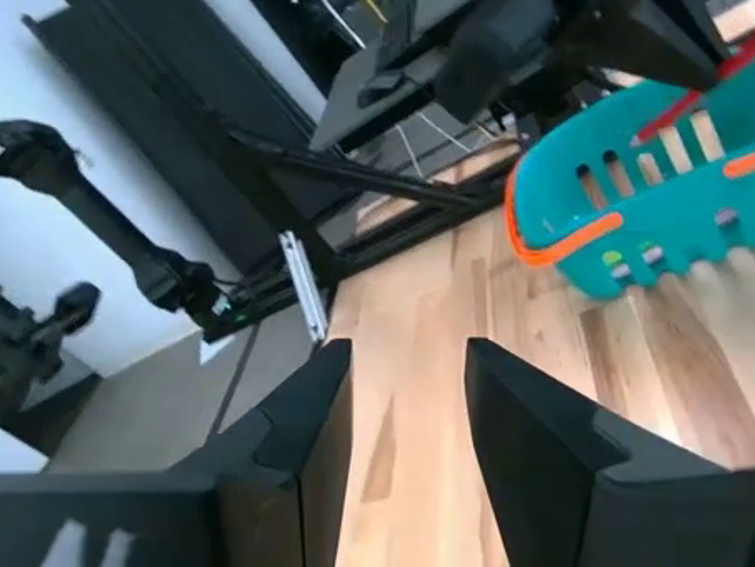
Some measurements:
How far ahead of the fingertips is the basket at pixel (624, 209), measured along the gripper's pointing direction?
~27.2 centimeters
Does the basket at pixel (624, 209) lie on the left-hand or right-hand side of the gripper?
Right
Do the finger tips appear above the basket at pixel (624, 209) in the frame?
No
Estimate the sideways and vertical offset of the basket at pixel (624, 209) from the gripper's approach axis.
17.0 centimeters right, 3.9 centimeters down
